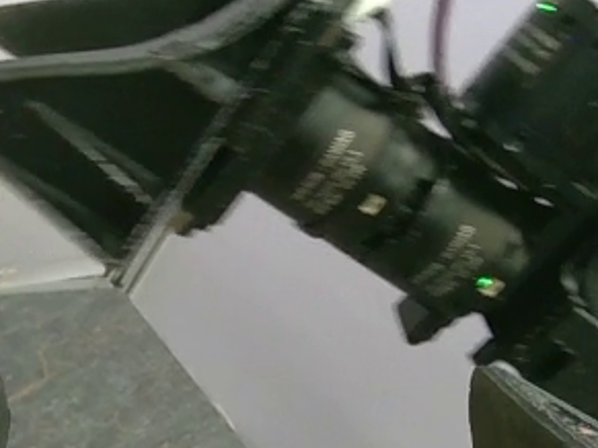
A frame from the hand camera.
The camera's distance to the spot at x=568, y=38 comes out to 264 mm.
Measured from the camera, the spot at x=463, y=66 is 909 mm away.
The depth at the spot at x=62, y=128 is 231 mm.
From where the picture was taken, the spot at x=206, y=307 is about 1113 mm away.
